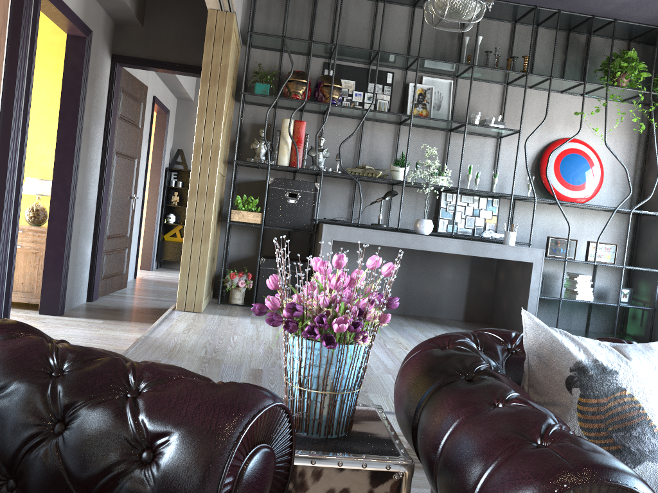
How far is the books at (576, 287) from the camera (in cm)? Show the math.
Endpoints: (563, 285), (592, 287)
Physical size ≈ 30.8 cm
Size in the image = √((592 − 563)² + (287 − 285)²) = 29 px
Focal length ≈ 570 px
Distance from the camera = focal length × physical size ÷ size in the image = 570 × 30.8 ÷ 29 = 605.4 cm
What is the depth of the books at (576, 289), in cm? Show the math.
Endpoints: (563, 287), (592, 289)
Physical size ≈ 30.9 cm
Size in the image = √((592 − 563)² + (289 − 287)²) = 29 px
Distance from the camera = focal length × physical size ÷ size in the image = 570 × 30.9 ÷ 29 = 607.3 cm
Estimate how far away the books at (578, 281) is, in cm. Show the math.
Endpoints: (565, 280), (591, 281)
Physical size ≈ 28.0 cm
Size in the image = √((591 − 565)² + (281 − 280)²) = 26 px
Distance from the camera = focal length × physical size ÷ size in the image = 570 × 28.0 ÷ 26 = 613.8 cm
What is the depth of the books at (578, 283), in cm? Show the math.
Endpoints: (564, 282), (592, 284)
Physical size ≈ 29.4 cm
Size in the image = √((592 − 564)² + (284 − 282)²) = 28 px
Distance from the camera = focal length × physical size ÷ size in the image = 570 × 29.4 ÷ 28 = 598.5 cm
